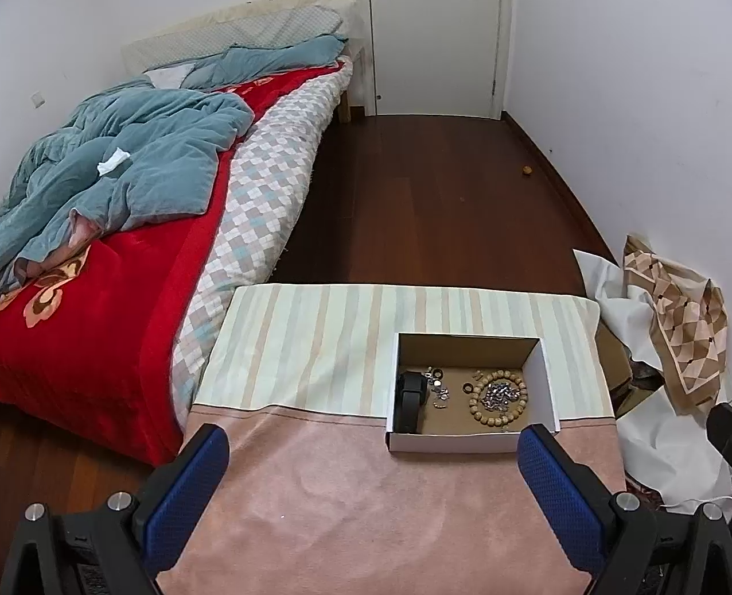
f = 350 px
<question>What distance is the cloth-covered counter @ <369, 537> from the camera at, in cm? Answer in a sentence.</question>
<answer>Measured from the camera, the cloth-covered counter @ <369, 537> is 31.2 cm away.</answer>
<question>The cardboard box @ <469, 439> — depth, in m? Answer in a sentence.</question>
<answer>Seen from the camera, the cardboard box @ <469, 439> lies at a depth of 0.325 m.</answer>
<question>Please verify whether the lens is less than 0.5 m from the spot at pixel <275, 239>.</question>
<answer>no</answer>
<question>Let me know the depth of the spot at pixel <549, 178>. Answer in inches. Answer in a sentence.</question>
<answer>In camera coordinates, the spot at pixel <549, 178> has a depth of 61.9 in.</answer>
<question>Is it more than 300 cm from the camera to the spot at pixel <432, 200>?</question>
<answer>no</answer>
